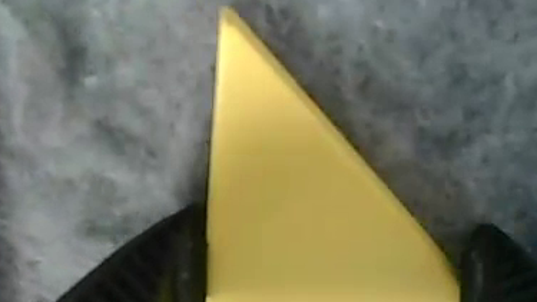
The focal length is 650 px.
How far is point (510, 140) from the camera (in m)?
0.110
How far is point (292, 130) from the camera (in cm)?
10.3
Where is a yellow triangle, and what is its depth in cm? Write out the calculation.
Position in the image: (327, 278)
Edge pixels: (209, 241), (443, 256)
Size in pixels = sqrt((443 - 209)^2 + (256 - 241)^2) = 234 px
True size: about 4.0 cm
Distance = focal length * true size / size in pixels = 650 * 4.0 / 234 = 11.1 cm
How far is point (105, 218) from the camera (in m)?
0.118
